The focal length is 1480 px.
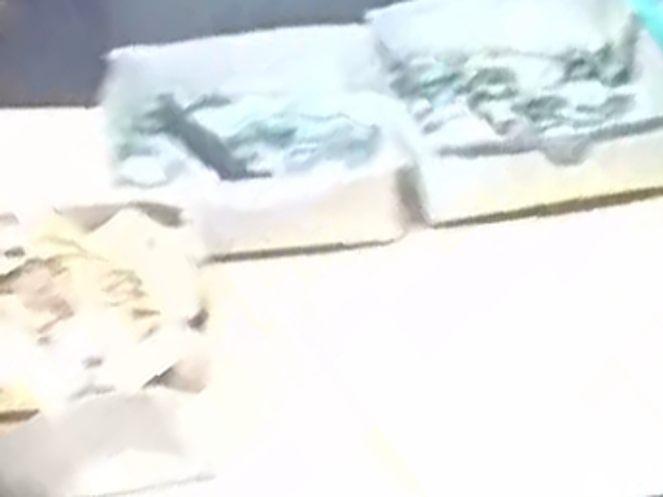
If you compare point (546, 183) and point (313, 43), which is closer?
point (546, 183)

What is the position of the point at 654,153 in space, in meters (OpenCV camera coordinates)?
(0.144, -0.043, 0.655)

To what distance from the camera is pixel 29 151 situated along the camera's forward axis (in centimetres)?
71.3

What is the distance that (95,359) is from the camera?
0.542 meters

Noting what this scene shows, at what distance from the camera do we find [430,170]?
25.49 inches

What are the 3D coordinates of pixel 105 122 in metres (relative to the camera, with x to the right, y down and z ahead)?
(-0.108, -0.060, 0.727)

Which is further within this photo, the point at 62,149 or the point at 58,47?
the point at 58,47

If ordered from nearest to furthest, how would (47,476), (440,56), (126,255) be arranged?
(47,476), (126,255), (440,56)

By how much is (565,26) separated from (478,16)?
46 mm

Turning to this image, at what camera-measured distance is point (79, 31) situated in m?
0.821

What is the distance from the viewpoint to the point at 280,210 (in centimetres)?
64.5

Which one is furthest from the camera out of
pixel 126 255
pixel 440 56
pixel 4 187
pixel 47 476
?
pixel 440 56

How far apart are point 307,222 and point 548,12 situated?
195mm

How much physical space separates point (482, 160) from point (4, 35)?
0.309 metres

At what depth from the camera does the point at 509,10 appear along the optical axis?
0.759 meters

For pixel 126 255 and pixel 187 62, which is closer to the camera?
pixel 126 255

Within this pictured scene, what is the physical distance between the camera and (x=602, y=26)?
29.13 inches

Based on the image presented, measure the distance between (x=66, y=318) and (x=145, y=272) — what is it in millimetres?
57

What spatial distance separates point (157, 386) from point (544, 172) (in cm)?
21.2

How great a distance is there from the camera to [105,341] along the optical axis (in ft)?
1.802

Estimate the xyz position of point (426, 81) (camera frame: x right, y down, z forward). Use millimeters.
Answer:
(48, -83, 740)

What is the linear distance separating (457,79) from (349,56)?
0.055 m

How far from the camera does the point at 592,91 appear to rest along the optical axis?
728mm
